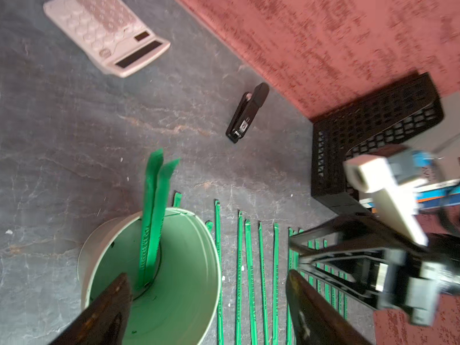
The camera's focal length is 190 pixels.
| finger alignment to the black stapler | right by 4.0 in, up by 1.0 in |
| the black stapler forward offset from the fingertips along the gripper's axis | 15.2 in |
